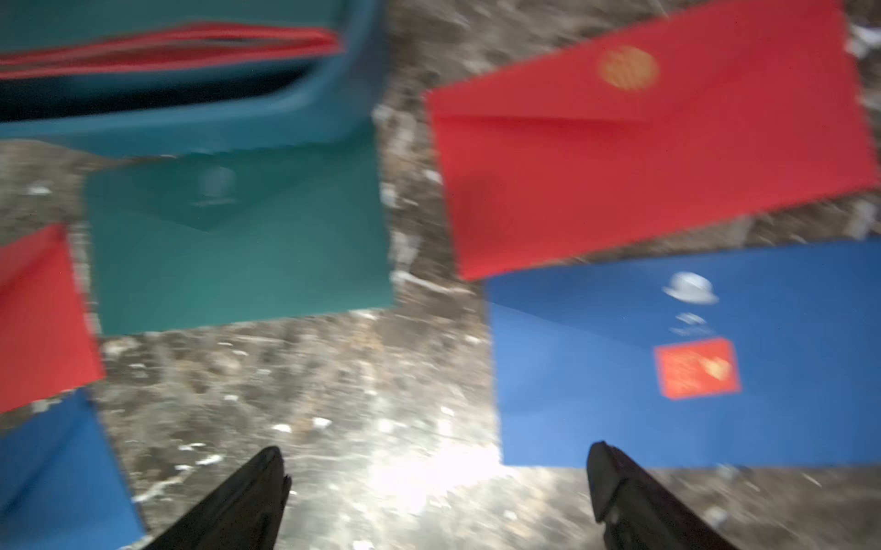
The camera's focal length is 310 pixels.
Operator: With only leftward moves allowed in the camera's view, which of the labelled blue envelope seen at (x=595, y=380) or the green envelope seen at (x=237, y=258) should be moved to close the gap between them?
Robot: the labelled blue envelope
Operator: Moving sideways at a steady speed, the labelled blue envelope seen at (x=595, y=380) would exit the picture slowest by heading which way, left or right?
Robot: left
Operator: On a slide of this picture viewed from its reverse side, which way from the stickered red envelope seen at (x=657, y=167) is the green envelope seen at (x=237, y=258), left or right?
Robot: right
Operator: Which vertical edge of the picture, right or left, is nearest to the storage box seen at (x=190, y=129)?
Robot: left
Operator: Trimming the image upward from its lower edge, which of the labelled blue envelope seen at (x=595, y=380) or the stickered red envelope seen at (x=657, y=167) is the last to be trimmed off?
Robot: the stickered red envelope
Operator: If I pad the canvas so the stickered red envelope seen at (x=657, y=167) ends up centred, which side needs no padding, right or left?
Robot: left
